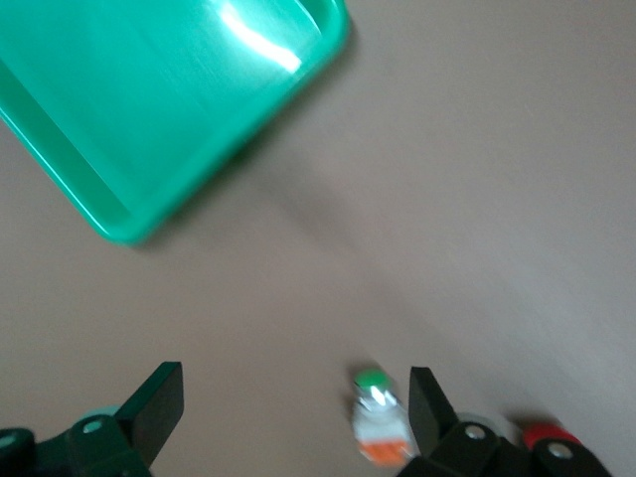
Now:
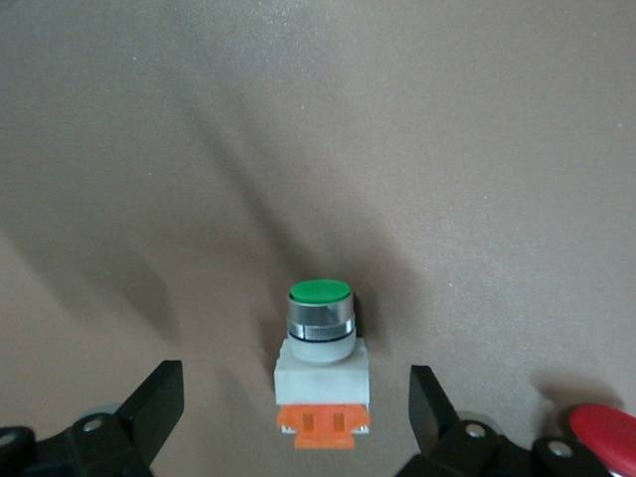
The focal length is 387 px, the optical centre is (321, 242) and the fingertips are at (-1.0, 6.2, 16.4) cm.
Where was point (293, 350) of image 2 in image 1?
[360, 410]
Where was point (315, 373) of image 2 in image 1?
[374, 422]
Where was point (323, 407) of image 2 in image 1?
[381, 439]
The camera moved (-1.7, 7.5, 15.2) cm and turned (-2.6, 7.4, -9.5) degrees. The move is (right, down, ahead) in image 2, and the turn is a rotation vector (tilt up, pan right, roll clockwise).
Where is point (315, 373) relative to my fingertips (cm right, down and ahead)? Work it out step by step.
Match in image 1: (374, 422)
Lens distortion: small, but the parallax is too slight for a reliable depth
Depth ≈ 14.4 cm
Right of the camera = (x - centre x) * depth / focal length = (315 - 321) * 14.4 / 387 = -0.2 cm
Down from the camera = (y - centre y) * depth / focal length = (373 - 242) * 14.4 / 387 = 4.9 cm
Offset = (right, down, depth) - fingertips = (-0.2, 4.9, 14.4) - (-1.0, 6.2, 16.4) = (0.8, -1.3, -2.0) cm
Between the fingers? maybe
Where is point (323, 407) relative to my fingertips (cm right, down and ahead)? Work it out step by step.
Match in image 1: (381, 439)
Lens distortion: small, but the parallax is too slight for a reliable depth
Depth ≈ 14.7 cm
Right of the camera = (x - centre x) * depth / focal length = (323 - 321) * 14.7 / 387 = 0.1 cm
Down from the camera = (y - centre y) * depth / focal length = (407 - 242) * 14.7 / 387 = 6.3 cm
Offset = (right, down, depth) - fingertips = (0.1, 6.3, 14.7) - (-1.0, 6.2, 16.4) = (1.1, 0.1, -1.7) cm
Between the fingers? yes
